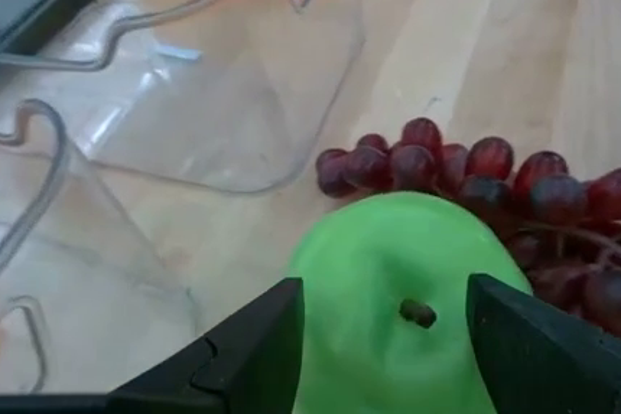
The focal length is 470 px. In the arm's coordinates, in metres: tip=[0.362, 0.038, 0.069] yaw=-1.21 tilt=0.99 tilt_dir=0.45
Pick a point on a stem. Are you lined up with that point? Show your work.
Stem: pixel (418, 313)
Where the gripper would land if lowered vertically: (386, 316)
Error right in the picture ≈ 0.008 m
Error up in the picture ≈ 0.001 m
Picture right, in the arm's axes = (cos(yaw), sin(yaw)) = (cos(-1.21), sin(-1.21)) = (0.353, -0.936)
Picture up, in the arm's axes = (-sin(yaw), cos(yaw)) = (0.936, 0.353)
Move = error right · picture right + error up · picture up = 0.008 · (0.353, -0.936) + 0.001 · (0.936, 0.353) = (0.004, -0.007) m
Target = tip + move = (0.362, 0.038) + (0.004, -0.007) = (0.366, 0.031) m
Length of the move = √(0.004² + (-0.007)²) = 0.008 m
Lined up (within 0.02 m)? 0.008 < 0.02, so yes
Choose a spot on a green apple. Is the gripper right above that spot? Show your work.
Green apple: pixel (392, 407)
Where the gripper would land if lowered vertically: (386, 316)
Error right in the picture ≈ 0.000 m
Error up in the picture ≈ -0.020 m
Picture right, in the arm's axes = (cos(yaw), sin(yaw)) = (cos(-1.21), sin(-1.21)) = (0.353, -0.936)
Picture up, in the arm's axes = (-sin(yaw), cos(yaw)) = (0.936, 0.353)
Move = error right · picture right + error up · picture up = 0.000 · (0.353, -0.936) + (-0.020) · (0.936, 0.353) = (-0.019, -0.007) m
Target = tip + move = (0.362, 0.038) + (-0.019, -0.007) = (0.343, 0.031) m
Length of the move = √((-0.019)² + (-0.007)²) = 0.02025 m
Lined up (within 0.02 m)? 0.02025 ≥ 0.02, so no
